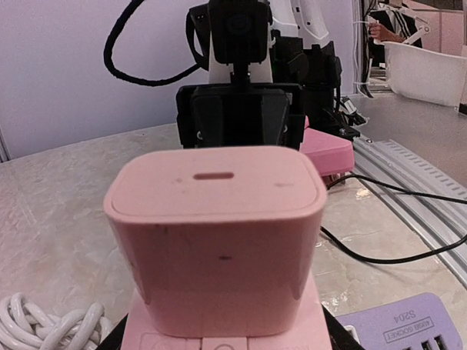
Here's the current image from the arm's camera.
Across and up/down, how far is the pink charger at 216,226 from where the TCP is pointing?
To line the gripper up with the pink charger at 216,226, it should move 0.2 cm left and 6.1 cm up.

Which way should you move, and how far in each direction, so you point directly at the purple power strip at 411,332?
You point straight at the purple power strip at 411,332 after moving 9.9 cm right and 2.9 cm down.

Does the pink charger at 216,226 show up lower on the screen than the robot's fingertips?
No.

